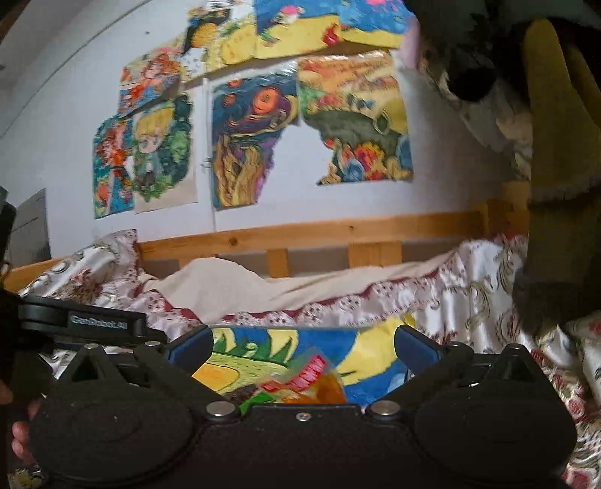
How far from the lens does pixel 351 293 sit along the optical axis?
515 mm

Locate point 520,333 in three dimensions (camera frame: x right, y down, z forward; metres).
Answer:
(0.227, 0.077, 0.224)

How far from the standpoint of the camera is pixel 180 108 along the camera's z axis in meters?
0.707

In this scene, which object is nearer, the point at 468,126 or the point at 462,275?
the point at 462,275

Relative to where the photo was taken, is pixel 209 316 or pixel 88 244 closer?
pixel 209 316

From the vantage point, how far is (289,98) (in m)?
0.646

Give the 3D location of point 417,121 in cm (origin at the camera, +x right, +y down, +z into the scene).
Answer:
(27.7, -34.0, 59.2)

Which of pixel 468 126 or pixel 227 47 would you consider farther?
pixel 227 47

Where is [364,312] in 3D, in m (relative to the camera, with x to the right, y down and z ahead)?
(0.102, 0.089, 0.466)

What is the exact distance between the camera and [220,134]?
69.7 centimetres

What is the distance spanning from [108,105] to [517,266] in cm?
130.1

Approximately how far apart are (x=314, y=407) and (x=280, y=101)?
2.450ft

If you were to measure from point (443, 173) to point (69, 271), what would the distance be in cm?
91.9

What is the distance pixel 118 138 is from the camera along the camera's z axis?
2.526ft

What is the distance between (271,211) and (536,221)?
595 mm

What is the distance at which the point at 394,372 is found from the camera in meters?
0.291

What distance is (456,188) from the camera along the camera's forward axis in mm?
600

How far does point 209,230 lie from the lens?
74.7cm

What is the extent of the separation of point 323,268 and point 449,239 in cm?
29.8

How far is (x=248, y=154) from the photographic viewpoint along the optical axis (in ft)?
2.270

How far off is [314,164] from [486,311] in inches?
20.16

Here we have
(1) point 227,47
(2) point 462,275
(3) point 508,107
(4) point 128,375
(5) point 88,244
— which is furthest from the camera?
(5) point 88,244

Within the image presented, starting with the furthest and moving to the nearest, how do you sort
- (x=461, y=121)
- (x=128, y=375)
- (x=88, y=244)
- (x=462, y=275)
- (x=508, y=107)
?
(x=88, y=244) → (x=461, y=121) → (x=462, y=275) → (x=508, y=107) → (x=128, y=375)
